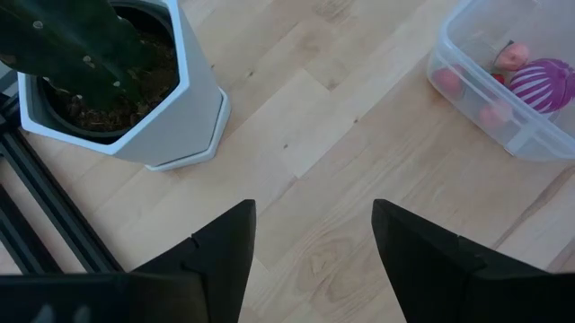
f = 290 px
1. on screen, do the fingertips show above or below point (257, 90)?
below
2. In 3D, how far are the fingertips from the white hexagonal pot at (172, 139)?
7.4 inches
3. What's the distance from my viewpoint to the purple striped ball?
11.1 inches
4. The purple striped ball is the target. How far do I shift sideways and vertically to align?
right by 9.3 inches; up by 1.3 inches
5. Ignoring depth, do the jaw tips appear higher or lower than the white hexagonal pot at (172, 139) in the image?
lower
